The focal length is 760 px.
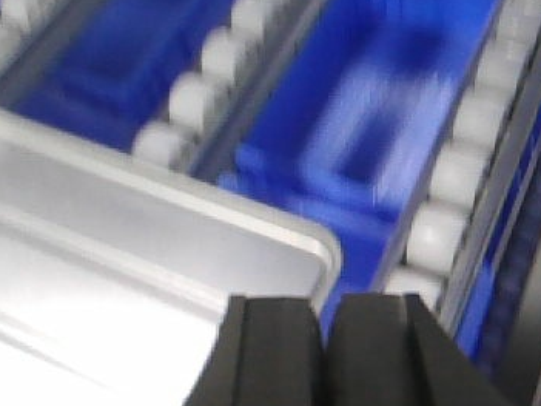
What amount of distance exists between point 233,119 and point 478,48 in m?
0.161

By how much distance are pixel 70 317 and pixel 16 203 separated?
0.209 feet

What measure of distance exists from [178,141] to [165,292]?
0.125 metres

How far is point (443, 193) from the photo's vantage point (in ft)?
1.256

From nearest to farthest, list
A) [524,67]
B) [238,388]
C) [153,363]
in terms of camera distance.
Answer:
1. [238,388]
2. [153,363]
3. [524,67]

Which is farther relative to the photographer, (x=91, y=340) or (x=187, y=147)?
(x=187, y=147)

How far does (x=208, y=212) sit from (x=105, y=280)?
57 millimetres

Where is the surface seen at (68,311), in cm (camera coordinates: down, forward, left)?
(4.6, 34.3, 8.7)

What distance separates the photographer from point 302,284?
318 mm

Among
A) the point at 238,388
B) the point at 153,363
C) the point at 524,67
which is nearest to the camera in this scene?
the point at 238,388

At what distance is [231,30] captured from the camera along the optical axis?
0.518m

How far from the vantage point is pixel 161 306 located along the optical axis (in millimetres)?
337

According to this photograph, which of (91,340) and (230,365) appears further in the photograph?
(91,340)

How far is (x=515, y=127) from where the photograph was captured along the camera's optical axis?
1.285 feet

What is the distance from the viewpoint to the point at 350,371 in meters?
0.102

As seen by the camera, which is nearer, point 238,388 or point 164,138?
point 238,388

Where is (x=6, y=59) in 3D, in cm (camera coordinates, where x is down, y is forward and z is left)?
(-8.2, 44.0, 15.0)

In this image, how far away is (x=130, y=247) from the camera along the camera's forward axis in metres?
0.356

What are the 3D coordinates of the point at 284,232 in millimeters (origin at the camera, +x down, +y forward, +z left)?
(12, 326, -6)

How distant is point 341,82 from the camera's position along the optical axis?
126.1cm

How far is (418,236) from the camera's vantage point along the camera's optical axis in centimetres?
36.6

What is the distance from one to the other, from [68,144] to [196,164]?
2.82 inches

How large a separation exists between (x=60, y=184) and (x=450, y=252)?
0.187m
